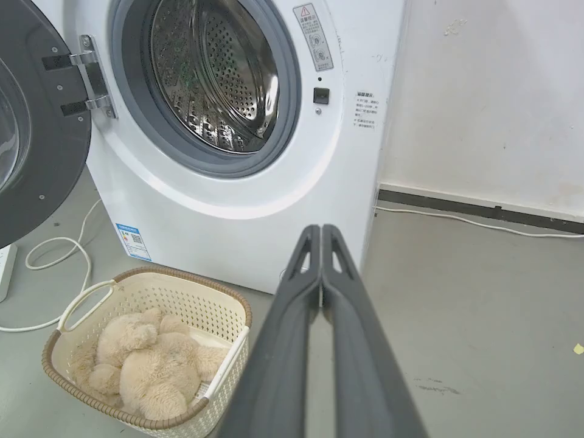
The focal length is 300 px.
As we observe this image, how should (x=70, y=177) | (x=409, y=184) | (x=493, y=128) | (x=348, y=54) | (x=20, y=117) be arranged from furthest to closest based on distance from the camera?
(x=409, y=184), (x=493, y=128), (x=70, y=177), (x=20, y=117), (x=348, y=54)

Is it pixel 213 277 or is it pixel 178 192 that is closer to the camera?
pixel 178 192

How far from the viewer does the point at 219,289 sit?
573 mm

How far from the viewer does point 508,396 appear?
0.523 metres

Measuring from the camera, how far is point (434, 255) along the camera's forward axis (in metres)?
0.835

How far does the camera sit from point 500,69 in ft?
2.350

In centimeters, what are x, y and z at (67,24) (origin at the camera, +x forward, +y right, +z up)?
(49.3, -36.7, 31.8)

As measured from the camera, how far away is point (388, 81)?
0.362 m

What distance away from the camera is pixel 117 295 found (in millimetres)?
596

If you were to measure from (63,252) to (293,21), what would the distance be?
0.904 metres

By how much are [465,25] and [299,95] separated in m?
0.577

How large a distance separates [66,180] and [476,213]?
109.7 cm

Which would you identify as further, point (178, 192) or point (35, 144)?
point (178, 192)

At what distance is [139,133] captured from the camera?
0.585 meters

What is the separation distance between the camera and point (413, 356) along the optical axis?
0.602 meters

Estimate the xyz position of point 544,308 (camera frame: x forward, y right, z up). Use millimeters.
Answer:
(668, 612, -219)

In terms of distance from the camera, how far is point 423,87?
2.648ft

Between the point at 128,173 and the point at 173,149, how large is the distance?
4.93 inches

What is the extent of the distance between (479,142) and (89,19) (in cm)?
95.1

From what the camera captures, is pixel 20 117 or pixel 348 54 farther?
pixel 20 117

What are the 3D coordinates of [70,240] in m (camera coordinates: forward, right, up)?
(0.929, -0.663, -0.064)

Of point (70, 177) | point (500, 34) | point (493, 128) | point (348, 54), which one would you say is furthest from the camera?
point (493, 128)

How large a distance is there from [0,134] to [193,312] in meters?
0.430
